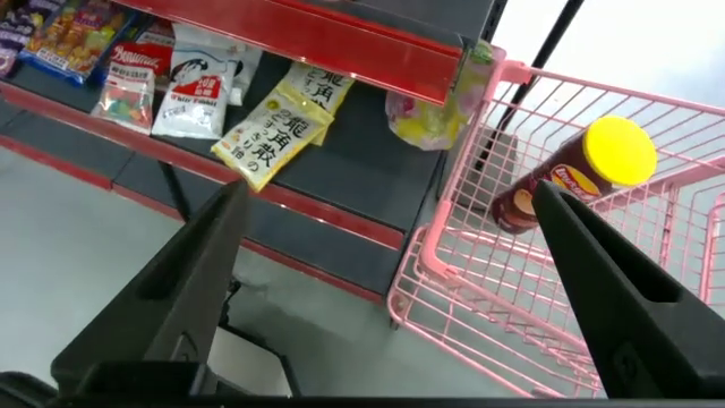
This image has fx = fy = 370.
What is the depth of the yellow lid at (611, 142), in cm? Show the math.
Physical size ≈ 6.9 cm
Opposite edges: (592, 123), (647, 178)
Size in the image = sqrt((647 - 592)^2 + (178 - 123)^2) = 78 px
Distance = focal length * physical size / size in the image = 370 * 6.9 / 78 = 32.7 cm
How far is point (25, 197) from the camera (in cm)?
123.5
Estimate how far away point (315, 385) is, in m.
1.036
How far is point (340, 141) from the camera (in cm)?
69.3
